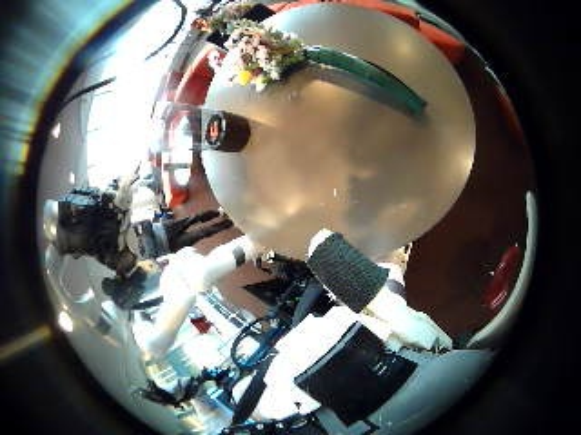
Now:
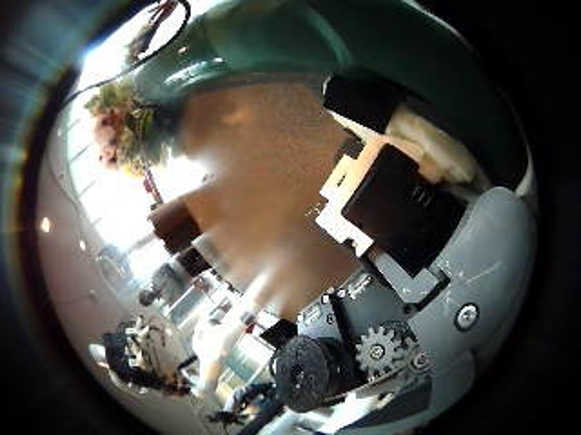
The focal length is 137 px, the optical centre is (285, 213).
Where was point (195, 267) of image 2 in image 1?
[176, 235]
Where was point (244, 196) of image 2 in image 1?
[319, 102]
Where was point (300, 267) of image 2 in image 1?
[337, 135]
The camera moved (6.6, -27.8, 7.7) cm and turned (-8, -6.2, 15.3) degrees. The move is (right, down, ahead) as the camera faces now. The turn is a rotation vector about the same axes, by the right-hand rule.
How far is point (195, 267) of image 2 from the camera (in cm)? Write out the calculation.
Same point in image 1: (176, 235)
Lens distortion: too large to triangulate
Estimated depth ≈ 135.2 cm
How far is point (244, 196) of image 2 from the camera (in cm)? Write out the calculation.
Same point in image 1: (319, 102)
Lens distortion: too large to triangulate
Estimated depth ≈ 12.4 cm
